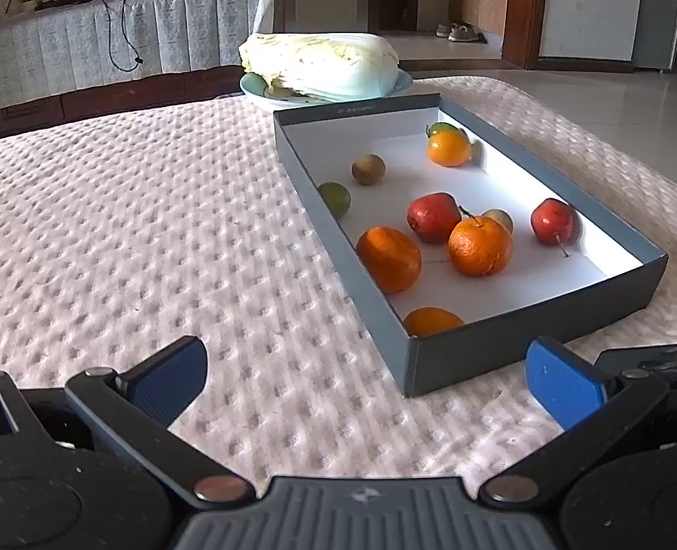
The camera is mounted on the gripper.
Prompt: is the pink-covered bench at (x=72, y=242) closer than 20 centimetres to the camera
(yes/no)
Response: No.

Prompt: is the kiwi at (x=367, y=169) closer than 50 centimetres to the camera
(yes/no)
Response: Yes.

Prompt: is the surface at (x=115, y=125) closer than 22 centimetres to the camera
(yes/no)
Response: No.

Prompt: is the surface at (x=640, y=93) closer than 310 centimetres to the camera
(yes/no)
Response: Yes.

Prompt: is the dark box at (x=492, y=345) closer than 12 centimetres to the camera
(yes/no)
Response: No.

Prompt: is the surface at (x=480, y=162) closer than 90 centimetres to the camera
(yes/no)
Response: Yes.

